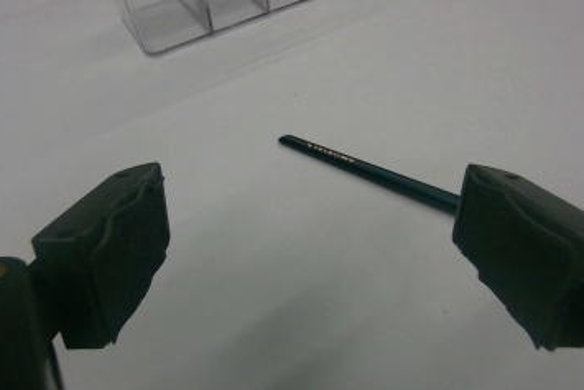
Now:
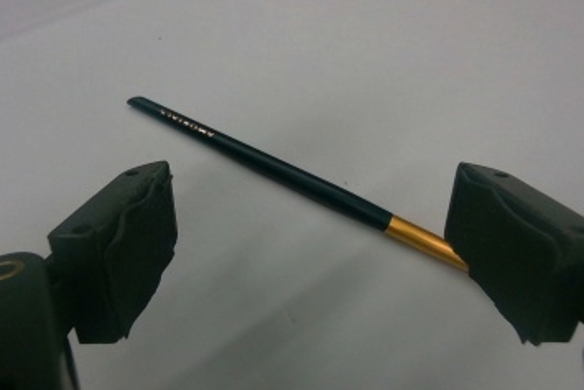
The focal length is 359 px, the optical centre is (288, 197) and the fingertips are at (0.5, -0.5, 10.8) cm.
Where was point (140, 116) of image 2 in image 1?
[287, 150]
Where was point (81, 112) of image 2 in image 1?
[241, 148]
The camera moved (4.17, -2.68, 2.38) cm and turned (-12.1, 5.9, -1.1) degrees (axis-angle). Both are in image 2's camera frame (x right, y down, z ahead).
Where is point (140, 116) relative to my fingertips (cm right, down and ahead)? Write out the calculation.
Match in image 1: (287, 150)
Lens distortion: small
Without the rotation = (287, 150) rotated by (12.1, -5.9, 1.1) degrees = (250, 69)
Parallax in x = 250 - 140 = 110 px
Pixels from centre = 250 - 288 = -38 px
Depth = (focal length * move right - pixels from centre * move ahead) / parallax = (359 * 4.17 - (-38) * 2.38) / 110 = (1497.03 - (-90.44)) / 110 = 1587.47 / 110 = 14.4 cm
Right of the camera = (x - centre x) * depth / focal length = (140 - 288) * 14.4 / 359 = -5.9 cm
Down from the camera = (y - centre y) * depth / focal length = (116 - 197) * 14.4 / 359 = -3.2 cm
Offset = (right, down, depth) - fingertips = (-5.9, -3.2, 14.4) - (0.5, -0.5, 10.8) = (-6.4, -2.7, 3.6) cm
Would the fingertips close on that exact spot? no
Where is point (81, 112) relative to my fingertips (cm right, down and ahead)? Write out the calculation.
Match in image 1: (241, 148)
Lens distortion: small
Without the rotation = (241, 148) rotated by (12.1, -5.9, 1.1) degrees = (201, 64)
Parallax in x = 201 - 81 = 120 px
Pixels from centre = 201 - 288 = -87 px
Depth = (focal length * move right - pixels from centre * move ahead) / parallax = (359 * 4.17 - (-87) * 2.38) / 120 = (1497.03 - (-207.06)) / 120 = 1704.09 / 120 = 14.2 cm
Right of the camera = (x - centre x) * depth / focal length = (81 - 288) * 14.2 / 359 = -8.2 cm
Down from the camera = (y - centre y) * depth / focal length = (112 - 197) * 14.2 / 359 = -3.4 cm
Offset = (right, down, depth) - fingertips = (-8.2, -3.4, 14.2) - (0.5, -0.5, 10.8) = (-8.7, -2.9, 3.4) cm
Would the fingertips close on that exact spot? no
